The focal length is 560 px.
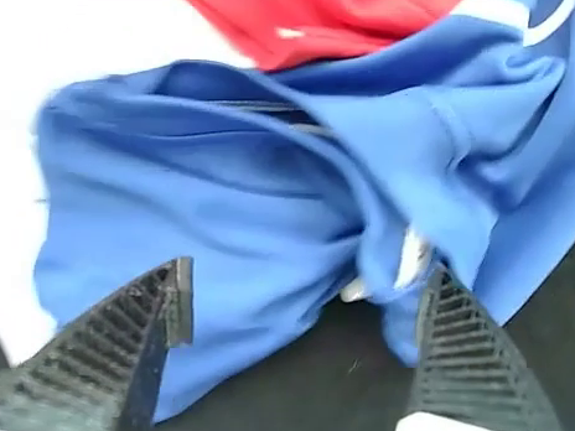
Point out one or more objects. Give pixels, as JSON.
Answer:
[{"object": "blue shirt", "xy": [250, 190]}]

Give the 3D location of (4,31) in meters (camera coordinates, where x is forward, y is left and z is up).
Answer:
(0.199, 0.105, 0.068)

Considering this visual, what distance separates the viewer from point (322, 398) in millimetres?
201

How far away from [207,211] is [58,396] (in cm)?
11.0

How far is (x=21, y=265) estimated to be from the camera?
0.669 ft

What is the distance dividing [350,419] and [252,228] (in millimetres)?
74

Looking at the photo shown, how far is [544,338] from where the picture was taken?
208mm

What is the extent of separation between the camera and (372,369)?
20.3 cm

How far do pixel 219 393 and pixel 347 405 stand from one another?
0.145ft

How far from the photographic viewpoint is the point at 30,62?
0.651 feet

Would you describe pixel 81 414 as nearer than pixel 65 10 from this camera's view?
Yes

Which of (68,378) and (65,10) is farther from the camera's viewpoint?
(65,10)

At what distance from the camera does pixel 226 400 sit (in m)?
0.200

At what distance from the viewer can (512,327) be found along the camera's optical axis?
208 mm

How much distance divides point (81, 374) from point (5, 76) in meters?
0.150

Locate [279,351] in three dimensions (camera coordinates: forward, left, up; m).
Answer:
(0.202, 0.003, -0.047)

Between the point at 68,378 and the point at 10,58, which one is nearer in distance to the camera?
the point at 68,378

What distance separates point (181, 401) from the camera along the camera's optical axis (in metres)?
0.196
